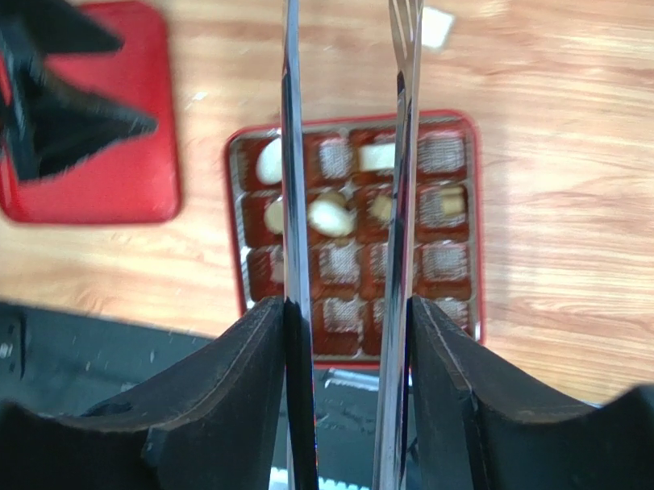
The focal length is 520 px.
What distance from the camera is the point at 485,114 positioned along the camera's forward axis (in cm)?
39.4

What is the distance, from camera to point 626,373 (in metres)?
0.402

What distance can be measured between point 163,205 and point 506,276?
0.301 meters

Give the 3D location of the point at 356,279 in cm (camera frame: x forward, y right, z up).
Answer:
(42.4, 2.4, -2.8)

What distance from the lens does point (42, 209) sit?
1.638ft

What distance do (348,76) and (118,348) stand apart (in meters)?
0.332

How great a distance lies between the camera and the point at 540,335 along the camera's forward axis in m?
0.413

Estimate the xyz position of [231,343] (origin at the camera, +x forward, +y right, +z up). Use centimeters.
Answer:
(10.7, -1.9, -2.0)

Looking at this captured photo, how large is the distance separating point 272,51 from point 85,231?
242 mm

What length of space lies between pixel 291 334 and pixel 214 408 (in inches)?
2.44

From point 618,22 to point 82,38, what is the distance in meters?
0.365

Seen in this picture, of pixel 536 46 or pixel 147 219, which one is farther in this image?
pixel 147 219

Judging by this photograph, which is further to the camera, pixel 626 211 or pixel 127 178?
pixel 127 178

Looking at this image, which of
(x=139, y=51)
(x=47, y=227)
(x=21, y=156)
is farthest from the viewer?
(x=47, y=227)

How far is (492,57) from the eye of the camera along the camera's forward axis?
0.386m

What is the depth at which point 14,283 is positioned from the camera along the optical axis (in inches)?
20.57

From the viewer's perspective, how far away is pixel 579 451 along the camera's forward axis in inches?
1.62

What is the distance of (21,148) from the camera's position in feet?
0.907

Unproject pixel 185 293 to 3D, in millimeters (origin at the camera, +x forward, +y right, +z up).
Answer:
(480, -129, -45)

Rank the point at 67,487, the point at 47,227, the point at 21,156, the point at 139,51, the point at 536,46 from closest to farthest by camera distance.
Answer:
1. the point at 67,487
2. the point at 21,156
3. the point at 536,46
4. the point at 139,51
5. the point at 47,227

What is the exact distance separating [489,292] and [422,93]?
168mm

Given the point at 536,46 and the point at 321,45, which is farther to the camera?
the point at 321,45

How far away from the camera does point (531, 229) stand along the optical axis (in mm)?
400
